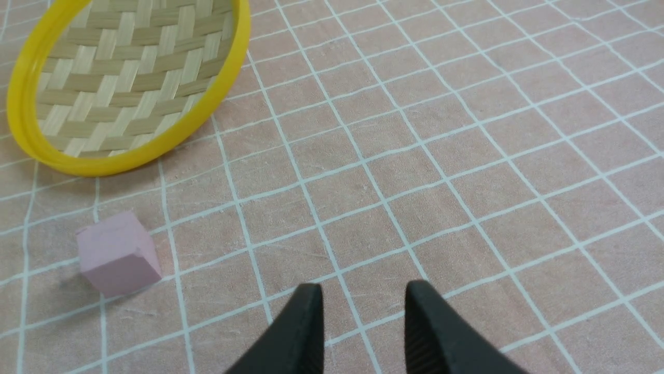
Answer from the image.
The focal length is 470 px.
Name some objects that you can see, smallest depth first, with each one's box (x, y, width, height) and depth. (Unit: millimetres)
1. pink cube: [76, 211, 85, 86], 275 mm
2. yellow woven basket: [7, 0, 244, 177], 408 mm

